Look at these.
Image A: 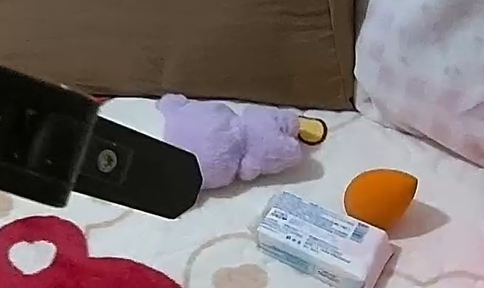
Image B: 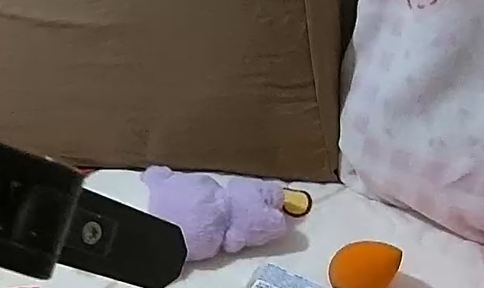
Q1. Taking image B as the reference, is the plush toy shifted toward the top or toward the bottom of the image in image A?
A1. toward the top

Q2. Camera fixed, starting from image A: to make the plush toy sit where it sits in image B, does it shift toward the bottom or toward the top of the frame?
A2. toward the bottom

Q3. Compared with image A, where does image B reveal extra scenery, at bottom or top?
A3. top

